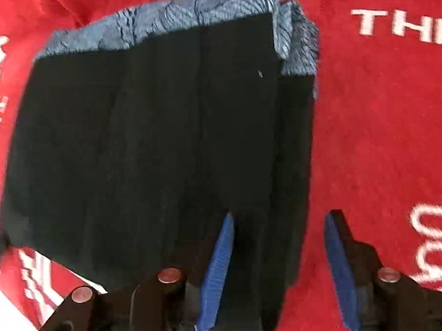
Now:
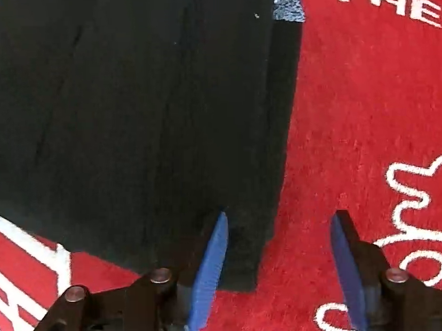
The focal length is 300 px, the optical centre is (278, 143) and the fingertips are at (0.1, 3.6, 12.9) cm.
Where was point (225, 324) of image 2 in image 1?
out of view
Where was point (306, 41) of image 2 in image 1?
[330, 85]
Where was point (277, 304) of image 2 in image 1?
out of view
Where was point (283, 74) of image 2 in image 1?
[296, 127]
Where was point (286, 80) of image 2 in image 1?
[301, 132]
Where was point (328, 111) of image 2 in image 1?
[352, 158]
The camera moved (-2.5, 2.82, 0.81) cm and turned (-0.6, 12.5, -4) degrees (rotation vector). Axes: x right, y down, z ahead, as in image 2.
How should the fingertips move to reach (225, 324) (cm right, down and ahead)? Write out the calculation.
Match in image 1: out of view, so can't triangulate
Estimated depth ≈ 15.1 cm
Right of the camera ≈ -3.1 cm
Down from the camera ≈ 10.6 cm
From the fingertips = (right, down, depth) − fingertips = (-3.1, 10.6, 15.1) − (0.1, 3.6, 12.9) = (-3.2, 7.0, 2.2) cm
If I closed now, would that point be between the fingertips? no
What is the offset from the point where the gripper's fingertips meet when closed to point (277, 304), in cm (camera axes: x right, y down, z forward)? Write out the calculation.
Match in image 1: out of view, so can't triangulate
Estimated depth ≈ 15.4 cm
Right of the camera ≈ -0.1 cm
Down from the camera ≈ 9.2 cm
From the fingertips = (right, down, depth) − fingertips = (-0.1, 9.2, 15.4) − (0.1, 3.6, 12.9) = (-0.2, 5.6, 2.5) cm
If I closed now, would that point be between the fingertips? no
